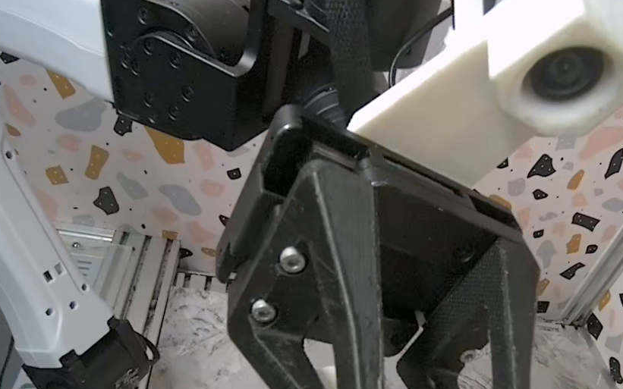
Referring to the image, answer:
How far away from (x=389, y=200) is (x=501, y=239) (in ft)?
0.15

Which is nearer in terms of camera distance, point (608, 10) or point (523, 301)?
point (608, 10)

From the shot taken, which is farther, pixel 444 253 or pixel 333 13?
pixel 333 13

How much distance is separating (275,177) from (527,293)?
0.301 feet

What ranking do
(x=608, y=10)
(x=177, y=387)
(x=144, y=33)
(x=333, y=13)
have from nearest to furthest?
(x=608, y=10) < (x=333, y=13) < (x=144, y=33) < (x=177, y=387)

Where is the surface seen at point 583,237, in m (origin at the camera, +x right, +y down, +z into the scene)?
(0.474, 0.067, 0.822)

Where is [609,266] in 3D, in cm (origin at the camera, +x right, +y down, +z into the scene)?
(53.2, 11.5, 82.8)

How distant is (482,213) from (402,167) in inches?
1.37

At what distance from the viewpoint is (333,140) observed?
17.0 cm

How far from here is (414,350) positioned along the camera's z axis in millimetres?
193

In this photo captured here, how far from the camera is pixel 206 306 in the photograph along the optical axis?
28.60 inches

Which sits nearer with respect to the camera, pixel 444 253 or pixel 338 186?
pixel 338 186

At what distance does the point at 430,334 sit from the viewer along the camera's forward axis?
0.19m

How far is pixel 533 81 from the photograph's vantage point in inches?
5.50

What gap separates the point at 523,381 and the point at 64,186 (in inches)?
29.47

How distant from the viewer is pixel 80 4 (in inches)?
11.00

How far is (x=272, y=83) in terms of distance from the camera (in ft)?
0.82

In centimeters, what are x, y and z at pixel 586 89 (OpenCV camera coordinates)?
(7.7, -2.7, 13.7)

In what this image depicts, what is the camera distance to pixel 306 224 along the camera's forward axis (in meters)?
0.15

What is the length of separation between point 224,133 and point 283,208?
4.16 inches

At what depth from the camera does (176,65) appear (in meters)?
0.26

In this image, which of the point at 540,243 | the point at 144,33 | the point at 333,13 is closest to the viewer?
the point at 333,13

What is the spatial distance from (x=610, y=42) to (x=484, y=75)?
0.04 m
